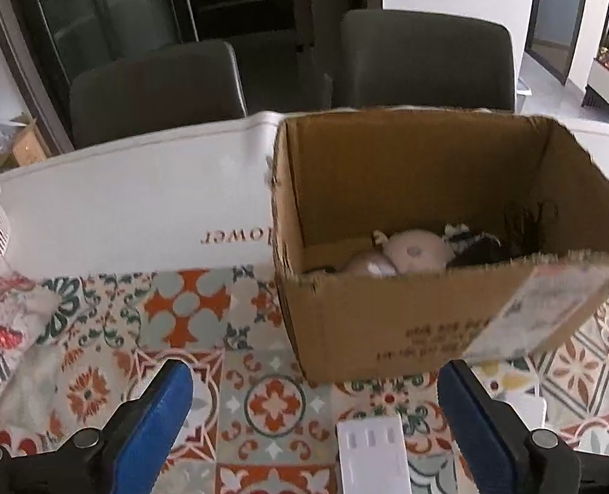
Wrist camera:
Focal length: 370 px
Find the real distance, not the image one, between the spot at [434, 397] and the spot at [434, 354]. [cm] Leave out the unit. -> 5.4
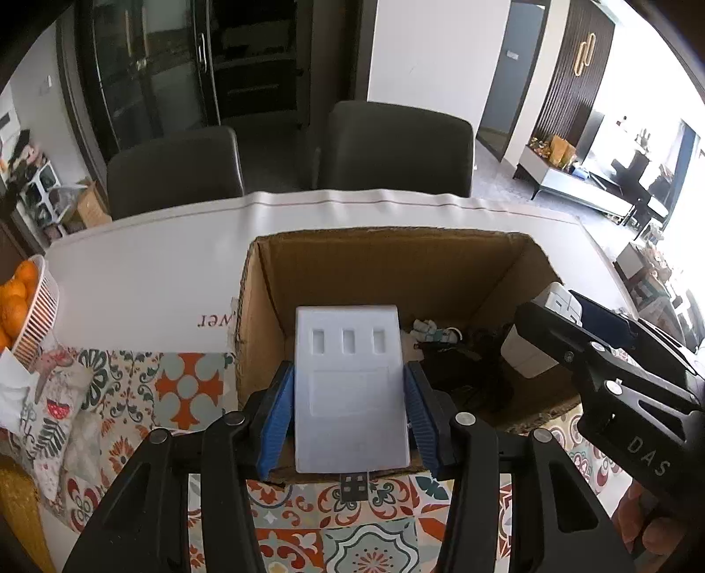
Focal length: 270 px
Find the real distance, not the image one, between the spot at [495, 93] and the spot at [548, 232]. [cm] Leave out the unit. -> 333.4
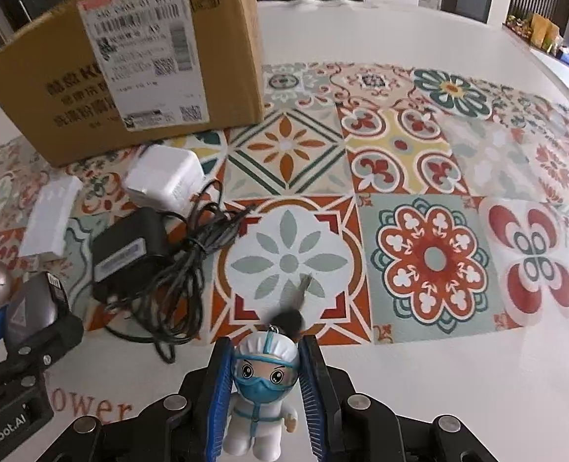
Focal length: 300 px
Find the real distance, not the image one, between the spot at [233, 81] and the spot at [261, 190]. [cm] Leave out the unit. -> 8.4
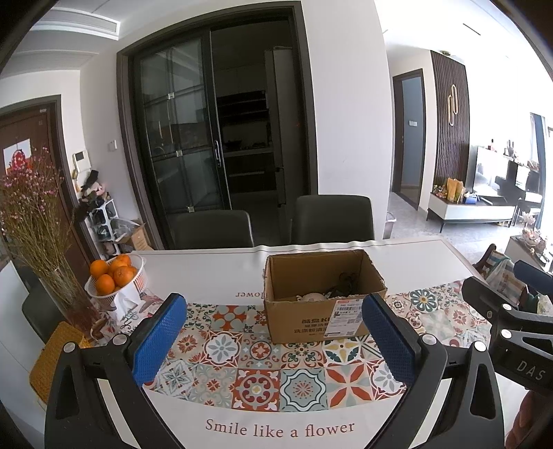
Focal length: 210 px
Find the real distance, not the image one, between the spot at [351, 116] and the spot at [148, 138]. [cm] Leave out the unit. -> 164.4
